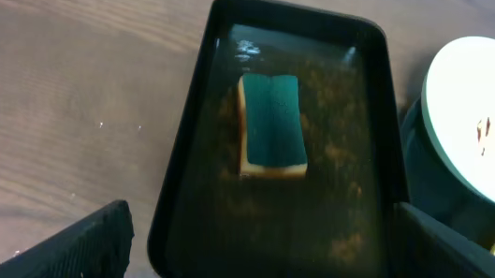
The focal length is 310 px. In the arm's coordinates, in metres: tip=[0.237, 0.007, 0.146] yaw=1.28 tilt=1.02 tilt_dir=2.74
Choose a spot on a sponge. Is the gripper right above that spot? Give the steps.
Sponge: pixel (272, 147)
Spot straight below the gripper: (221, 264)
Error right in the image ≈ 0.035 m
Error up in the image ≈ 0.086 m
Image right, in the arm's axes = (cos(yaw), sin(yaw)) = (cos(1.28), sin(1.28)) = (0.287, 0.958)
Image up, in the arm's axes = (-sin(yaw), cos(yaw)) = (-0.958, 0.287)
Move = error right · image right + error up · image up = 0.035 · (0.287, 0.958) + 0.086 · (-0.958, 0.287) = (-0.072, 0.058) m
Target = tip + move = (0.237, 0.007) + (-0.072, 0.058) = (0.165, 0.065) m
Distance to move = √((-0.072)² + 0.058²) = 0.092 m
Lined up (within 0.02 m)? 0.092 ≥ 0.02, so no
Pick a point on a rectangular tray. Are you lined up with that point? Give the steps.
Rectangular tray: pixel (240, 226)
Spot straight below the gripper: (221, 264)
Error right in the image ≈ 0.013 m
Error up in the image ≈ 0.028 m
Image right, in the arm's axes = (cos(yaw), sin(yaw)) = (cos(1.28), sin(1.28)) = (0.287, 0.958)
Image up, in the arm's axes = (-sin(yaw), cos(yaw)) = (-0.958, 0.287)
Move = error right · image right + error up · image up = 0.013 · (0.287, 0.958) + 0.028 · (-0.958, 0.287) = (-0.023, 0.020) m
Target = tip + move = (0.237, 0.007) + (-0.023, 0.020) = (0.214, 0.027) m
Distance to move = √((-0.023)² + 0.020²) = 0.030 m
Lined up (within 0.02 m)? 0.030 ≥ 0.02, so no
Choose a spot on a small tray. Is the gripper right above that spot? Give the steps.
Small tray: pixel (480, 220)
Spot straight below the gripper: (221, 264)
Error right in the image ≈ 0.234 m
Error up in the image ≈ 0.040 m
Image right, in the arm's axes = (cos(yaw), sin(yaw)) = (cos(1.28), sin(1.28)) = (0.287, 0.958)
Image up, in the arm's axes = (-sin(yaw), cos(yaw)) = (-0.958, 0.287)
Move = error right · image right + error up · image up = 0.234 · (0.287, 0.958) + 0.040 · (-0.958, 0.287) = (0.029, 0.236) m
Target = tip + move = (0.237, 0.007) + (0.029, 0.236) = (0.266, 0.243) m
Distance to move = √(0.029² + 0.236²) = 0.238 m
Lined up (within 0.02 m)? 0.238 ≥ 0.02, so no
